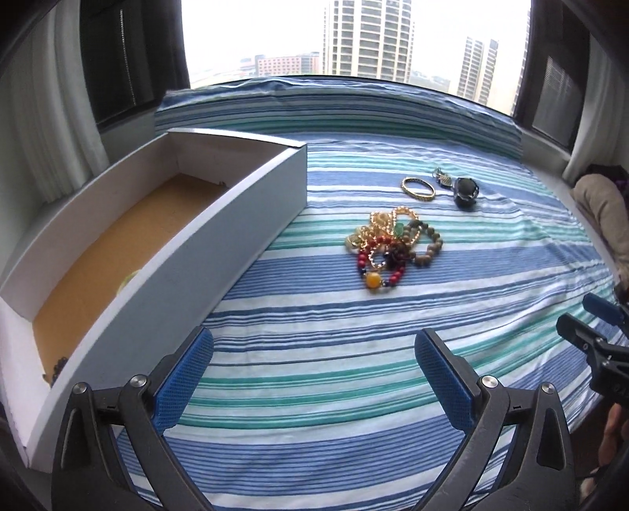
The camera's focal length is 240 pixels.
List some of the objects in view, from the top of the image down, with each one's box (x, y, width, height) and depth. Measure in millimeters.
striped cloth: [156, 76, 365, 84]; 524 mm
striped cloth: [165, 133, 454, 378]; 194 mm
brown bead bracelet: [406, 220, 37, 47]; 299 mm

